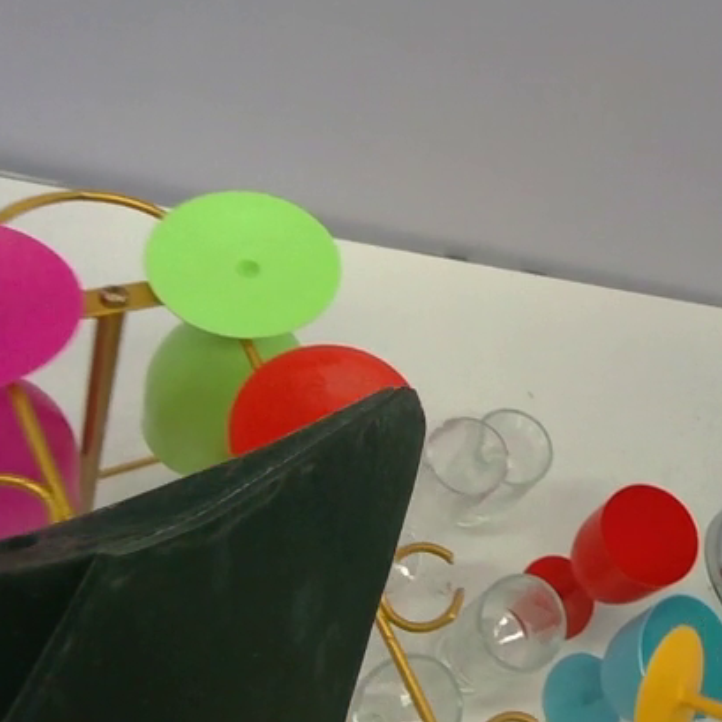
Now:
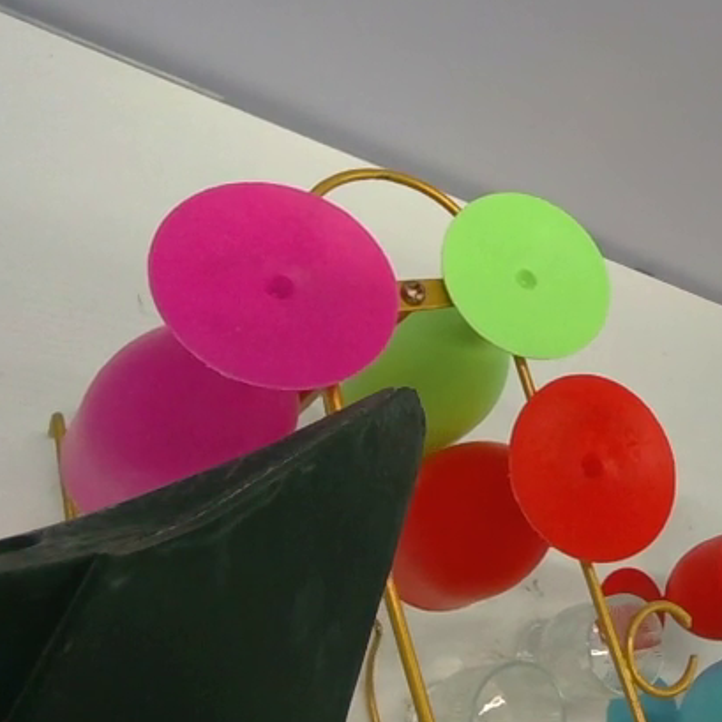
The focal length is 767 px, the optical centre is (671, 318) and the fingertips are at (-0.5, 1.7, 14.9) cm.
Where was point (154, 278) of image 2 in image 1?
out of view
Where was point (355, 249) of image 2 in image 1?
[32, 265]
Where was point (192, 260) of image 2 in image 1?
out of view
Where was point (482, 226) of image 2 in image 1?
[191, 226]
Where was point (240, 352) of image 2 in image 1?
out of view
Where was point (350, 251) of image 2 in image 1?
[26, 267]
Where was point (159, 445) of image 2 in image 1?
out of view
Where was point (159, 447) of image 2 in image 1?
out of view
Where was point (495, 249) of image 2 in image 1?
[207, 245]
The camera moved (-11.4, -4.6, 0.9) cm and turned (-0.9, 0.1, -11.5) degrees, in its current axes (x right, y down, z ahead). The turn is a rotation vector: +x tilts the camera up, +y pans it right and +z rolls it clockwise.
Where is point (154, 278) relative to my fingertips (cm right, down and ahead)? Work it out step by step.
Same point in image 1: out of view, so can't triangulate
Estimated depth ≈ 21.8 cm
Right of the camera ≈ -14.9 cm
Down from the camera ≈ -1.2 cm
Offset = (right, down, depth) - fingertips = (-14.9, -1.2, 21.8) - (-0.5, 1.7, 14.9) = (-14.4, -2.9, 6.9) cm
Between the fingers? no
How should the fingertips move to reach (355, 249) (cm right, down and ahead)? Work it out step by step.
Same point in image 1: (32, 265)
Lens distortion: small
Corrected for the turn = (32, 265) rotated by (0.9, -0.1, 11.5) degrees = (53, 126)
Parallax in x = 53 - 355 = -302 px
Pixels from centre = 53 - 671 = -618 px
Depth = (focal length · move right - pixels from centre · move ahead) / parallax = (767 · (-11.4) - (-618) · 0.9) / (-302) = (-8743.8 - (-556.2)) / (-302) = -8187.6 / (-302) = 27.1 cm
Right of the camera = (x - centre x) · depth / focal length = (355 - 671) · 27.1 / 767 = -11.2 cm
Down from the camera = (y - centre y) · depth / focal length = (249 - 318) · 27.1 / 767 = -2.4 cm
Offset = (right, down, depth) - fingertips = (-11.2, -2.4, 27.1) - (-0.5, 1.7, 14.9) = (-10.7, -4.1, 12.2) cm
Between the fingers? no
